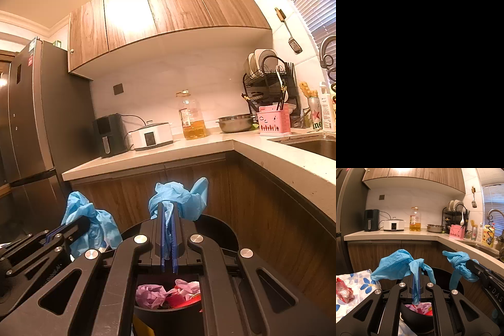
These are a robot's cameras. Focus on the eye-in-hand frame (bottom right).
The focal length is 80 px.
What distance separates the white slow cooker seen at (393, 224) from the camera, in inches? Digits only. 32.7
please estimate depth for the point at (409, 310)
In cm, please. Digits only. 13.9
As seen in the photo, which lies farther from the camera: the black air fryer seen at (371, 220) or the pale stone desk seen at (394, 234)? black air fryer
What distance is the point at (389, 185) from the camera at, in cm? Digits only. 80.9
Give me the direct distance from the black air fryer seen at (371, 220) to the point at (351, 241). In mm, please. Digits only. 397
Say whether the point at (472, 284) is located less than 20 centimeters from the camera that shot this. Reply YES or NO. NO
